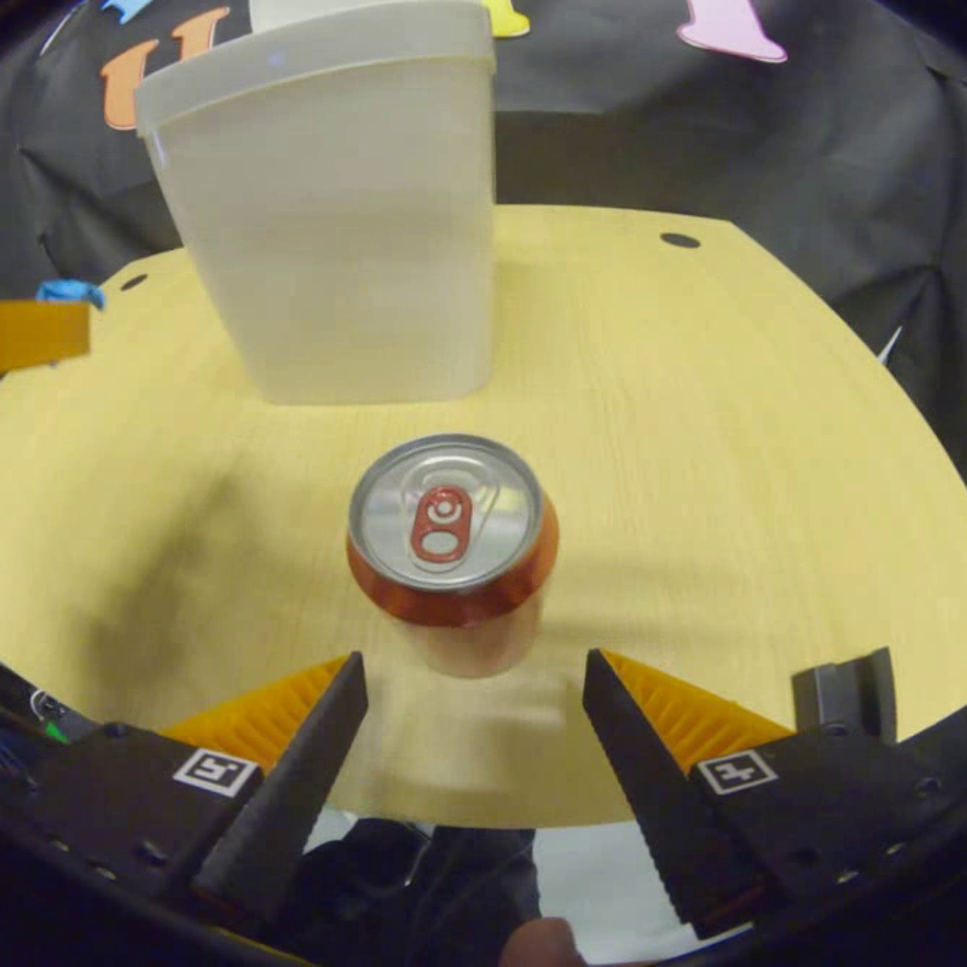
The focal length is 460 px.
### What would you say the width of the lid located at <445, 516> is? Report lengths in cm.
5.3

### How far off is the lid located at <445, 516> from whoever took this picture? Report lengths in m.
0.121

